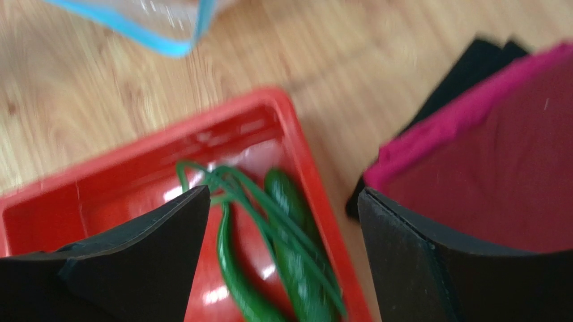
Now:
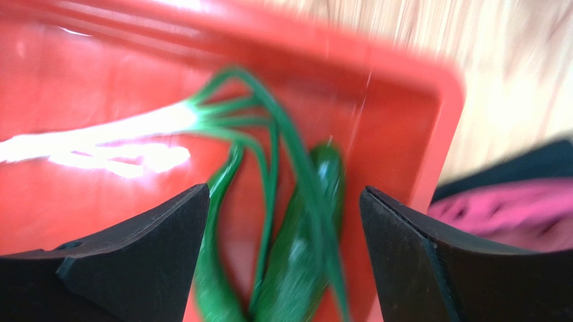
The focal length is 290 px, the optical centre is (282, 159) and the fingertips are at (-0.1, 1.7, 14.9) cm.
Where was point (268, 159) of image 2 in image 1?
[246, 202]
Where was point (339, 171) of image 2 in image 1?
[289, 184]
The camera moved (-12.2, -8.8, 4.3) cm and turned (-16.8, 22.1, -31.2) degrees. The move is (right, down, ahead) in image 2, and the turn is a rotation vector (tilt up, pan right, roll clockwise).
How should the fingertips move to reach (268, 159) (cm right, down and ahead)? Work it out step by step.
Same point in image 1: (246, 202)
Lens distortion: small
With the camera's turn undone = (246, 202) rotated by (16.8, -22.1, 31.2) degrees = (128, 57)
Shift in x = 128 − 268 = -140 px
Pixels from centre = 128 − 282 = -154 px
Depth = (focal length × move right − pixels from centre × move ahead) ÷ shift = (290 × (-12.2) − (-154) × 4.3) ÷ (-140) = (-3538 − (-662.2)) ÷ (-140) = -2875.8 ÷ (-140) = 20.5 cm
Right of the camera = (x − centre x) × depth ÷ focal length = (268 − 282) × 20.5 ÷ 290 = -1.0 cm
Down from the camera = (y − centre y) × depth ÷ focal length = (159 − 159) × 20.5 ÷ 290 = 0.0 cm
Offset = (right, down, depth) − fingertips = (-1.0, 0.0, 20.5) − (-0.1, 1.7, 14.9) = (-0.9, -1.7, 5.6) cm
Is that point where the fingertips would close? no
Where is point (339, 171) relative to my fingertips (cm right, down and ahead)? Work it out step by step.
Same point in image 1: (289, 184)
Lens distortion: small
With the camera's turn undone = (289, 184) rotated by (16.8, -22.1, 31.2) degrees = (185, 68)
Shift in x = 185 − 339 = -154 px
Pixels from centre = 185 − 282 = -97 px
Depth = (focal length × move right − pixels from centre × move ahead) ÷ shift = (290 × (-12.2) − (-97) × 4.3) ÷ (-154) = (-3538 − (-417.1)) ÷ (-154) = -3120.9 ÷ (-154) = 20.3 cm
Right of the camera = (x − centre x) × depth ÷ focal length = (339 − 282) × 20.3 ÷ 290 = 4.0 cm
Down from the camera = (y − centre y) × depth ÷ focal length = (171 − 159) × 20.3 ÷ 290 = 0.8 cm
Offset = (right, down, depth) − fingertips = (4.0, 0.8, 20.3) − (-0.1, 1.7, 14.9) = (4.1, -0.9, 5.4) cm
Is that point where the fingertips would close? no
